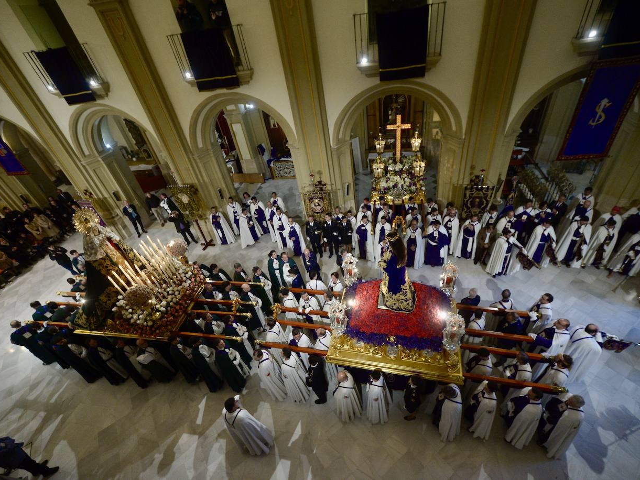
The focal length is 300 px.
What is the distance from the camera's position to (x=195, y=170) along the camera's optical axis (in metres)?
11.1

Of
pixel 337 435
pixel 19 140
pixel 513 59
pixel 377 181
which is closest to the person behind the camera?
pixel 337 435

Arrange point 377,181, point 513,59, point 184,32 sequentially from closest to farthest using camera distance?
point 513,59 < point 184,32 < point 377,181

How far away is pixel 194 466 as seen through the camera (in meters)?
5.68

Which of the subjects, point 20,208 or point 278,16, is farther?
point 20,208

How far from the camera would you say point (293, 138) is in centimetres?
969

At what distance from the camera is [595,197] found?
940 cm

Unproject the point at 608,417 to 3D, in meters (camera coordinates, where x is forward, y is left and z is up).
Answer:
(5.19, -5.18, -3.19)

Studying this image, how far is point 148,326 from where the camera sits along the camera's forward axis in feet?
21.3

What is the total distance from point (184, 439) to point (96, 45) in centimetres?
1130

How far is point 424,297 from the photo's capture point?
616cm

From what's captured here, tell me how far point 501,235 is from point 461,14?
5.65 metres

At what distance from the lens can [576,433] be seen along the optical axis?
459 centimetres

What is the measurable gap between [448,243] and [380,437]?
5.42 meters

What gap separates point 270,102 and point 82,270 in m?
8.05

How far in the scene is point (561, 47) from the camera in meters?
6.98

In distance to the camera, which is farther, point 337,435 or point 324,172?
point 324,172

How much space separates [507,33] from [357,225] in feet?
20.0

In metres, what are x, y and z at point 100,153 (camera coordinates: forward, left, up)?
(12.32, 8.79, 3.47)

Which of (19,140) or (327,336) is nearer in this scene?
(327,336)

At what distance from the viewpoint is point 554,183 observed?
11546 mm

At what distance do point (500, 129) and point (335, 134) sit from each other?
472cm

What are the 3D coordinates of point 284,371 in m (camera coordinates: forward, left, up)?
(5.65, 0.66, -2.48)
